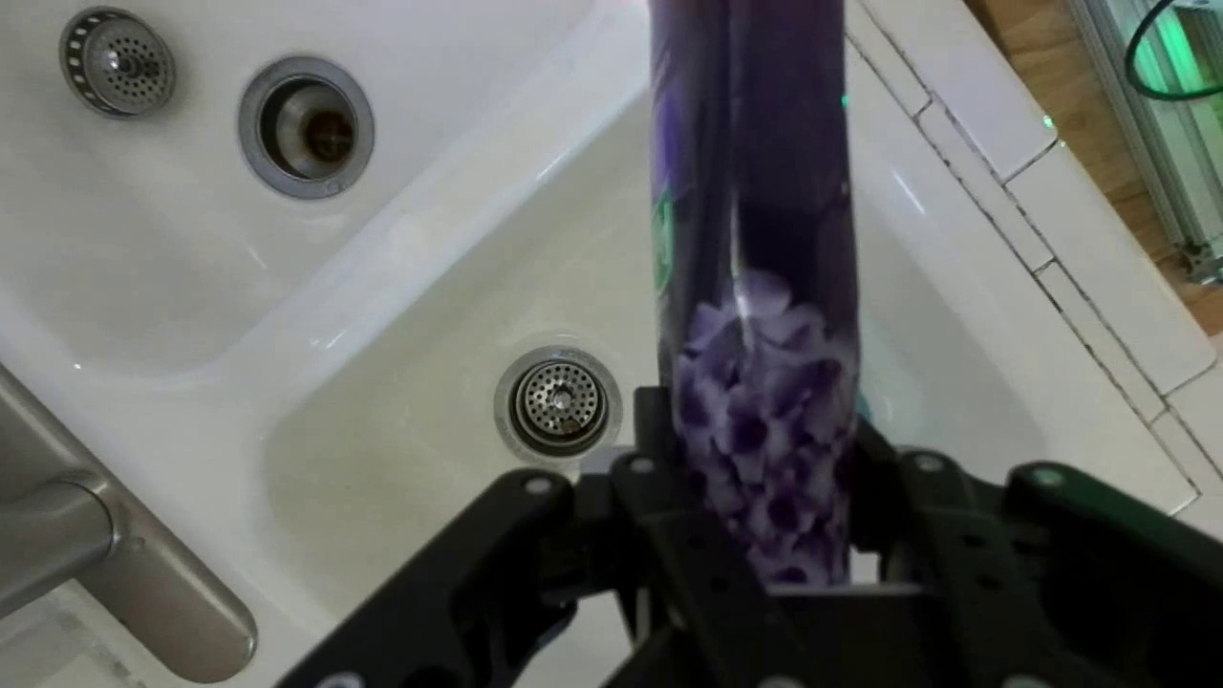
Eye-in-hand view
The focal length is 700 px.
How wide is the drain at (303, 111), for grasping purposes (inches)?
4.4in
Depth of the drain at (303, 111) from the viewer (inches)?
23.1in
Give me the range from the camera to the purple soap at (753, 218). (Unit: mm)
125mm
